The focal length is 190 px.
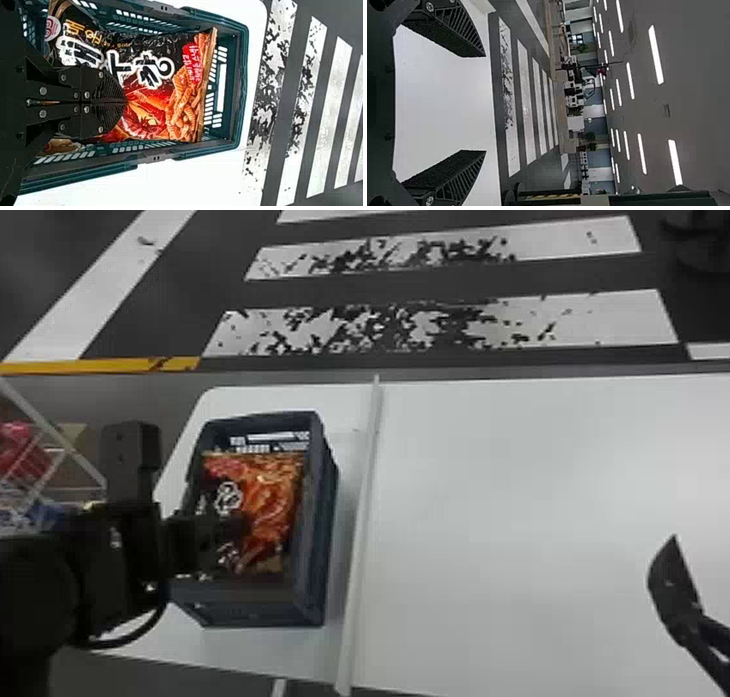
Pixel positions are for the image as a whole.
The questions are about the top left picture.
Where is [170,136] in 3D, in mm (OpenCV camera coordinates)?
(-16, 52, 279)

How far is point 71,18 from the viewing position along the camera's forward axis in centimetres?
22.1

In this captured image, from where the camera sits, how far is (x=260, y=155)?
188.6cm

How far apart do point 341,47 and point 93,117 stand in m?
3.47

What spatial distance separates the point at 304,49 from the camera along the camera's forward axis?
2108 mm

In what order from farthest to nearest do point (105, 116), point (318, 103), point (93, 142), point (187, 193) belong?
point (318, 103) > point (187, 193) > point (93, 142) > point (105, 116)

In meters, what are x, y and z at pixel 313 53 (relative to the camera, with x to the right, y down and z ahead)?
(1.593, -0.584, 2.218)

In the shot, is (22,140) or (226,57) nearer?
(22,140)

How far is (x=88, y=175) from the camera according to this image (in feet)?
0.64

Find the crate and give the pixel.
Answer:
(242, 86)

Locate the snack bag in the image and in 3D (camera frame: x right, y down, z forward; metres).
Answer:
(184, 103), at (0.004, 0.002, 0.278)

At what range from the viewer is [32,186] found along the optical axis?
173 millimetres

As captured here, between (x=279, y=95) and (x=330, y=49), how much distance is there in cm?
123.3

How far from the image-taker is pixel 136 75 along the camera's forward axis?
0.26 metres

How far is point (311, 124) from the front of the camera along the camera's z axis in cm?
237.5

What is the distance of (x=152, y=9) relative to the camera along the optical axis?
0.23 m

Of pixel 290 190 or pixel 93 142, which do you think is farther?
pixel 290 190

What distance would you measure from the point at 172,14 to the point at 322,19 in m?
2.76

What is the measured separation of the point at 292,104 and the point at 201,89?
2.19 m
